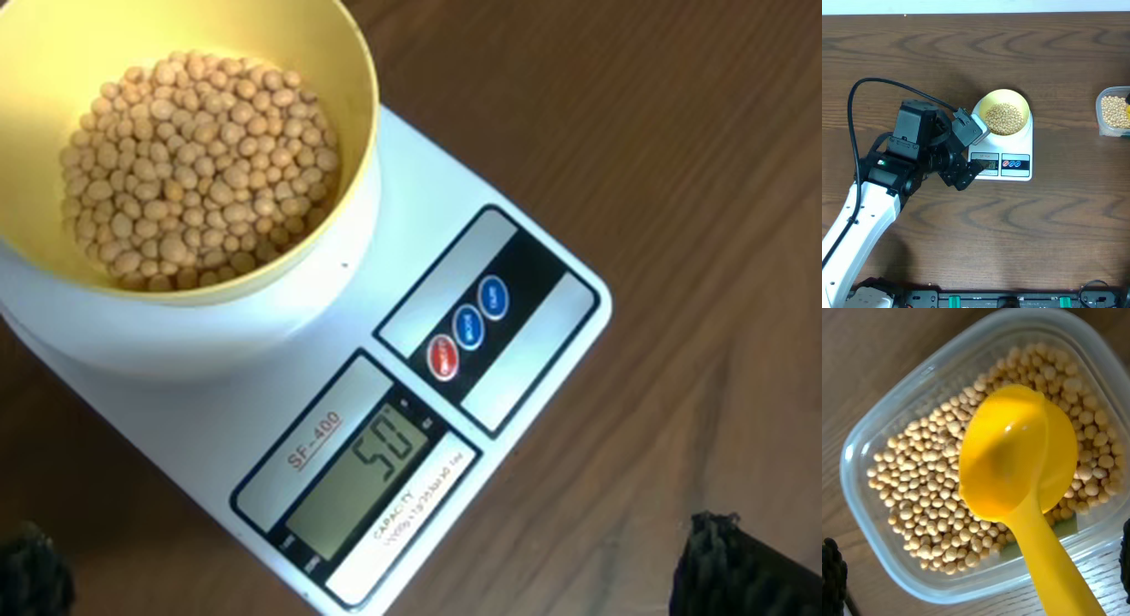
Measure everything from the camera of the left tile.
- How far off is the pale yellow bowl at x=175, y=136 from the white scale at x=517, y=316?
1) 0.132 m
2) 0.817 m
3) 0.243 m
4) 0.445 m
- 1)
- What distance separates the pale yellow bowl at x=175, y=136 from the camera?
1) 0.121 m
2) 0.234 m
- 2)
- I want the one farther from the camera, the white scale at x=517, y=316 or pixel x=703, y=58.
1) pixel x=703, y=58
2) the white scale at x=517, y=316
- 1)
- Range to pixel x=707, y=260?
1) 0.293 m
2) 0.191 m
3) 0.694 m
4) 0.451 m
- 1)
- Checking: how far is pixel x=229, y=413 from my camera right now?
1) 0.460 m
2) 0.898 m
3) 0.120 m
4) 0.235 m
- 4)
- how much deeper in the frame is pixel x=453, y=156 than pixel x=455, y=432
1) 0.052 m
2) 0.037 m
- 1)
